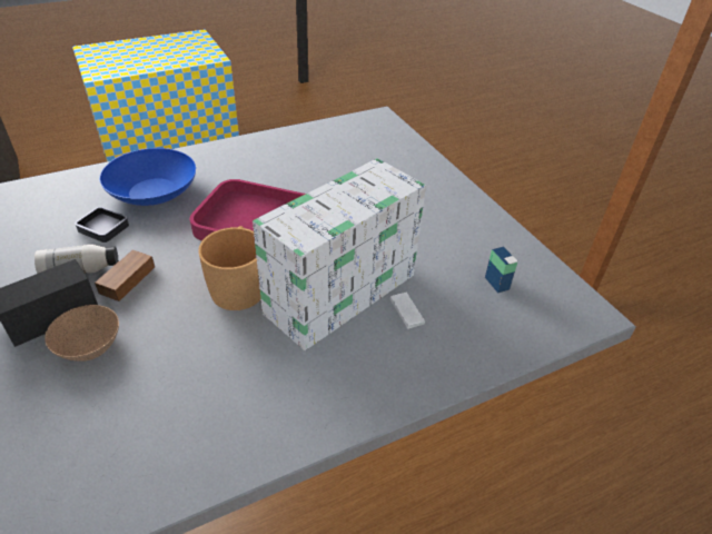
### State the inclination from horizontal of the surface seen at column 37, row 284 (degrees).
0

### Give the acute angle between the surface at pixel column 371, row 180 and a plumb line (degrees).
90

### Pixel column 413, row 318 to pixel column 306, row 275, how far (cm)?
20.7

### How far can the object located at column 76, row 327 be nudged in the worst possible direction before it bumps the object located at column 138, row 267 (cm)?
3.8

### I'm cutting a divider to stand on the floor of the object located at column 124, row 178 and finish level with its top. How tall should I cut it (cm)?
4.2

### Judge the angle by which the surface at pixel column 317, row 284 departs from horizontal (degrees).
90

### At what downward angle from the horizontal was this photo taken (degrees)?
42

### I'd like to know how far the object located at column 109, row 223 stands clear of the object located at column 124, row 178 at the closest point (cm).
2.1

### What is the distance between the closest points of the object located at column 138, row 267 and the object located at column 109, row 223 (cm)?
7.5

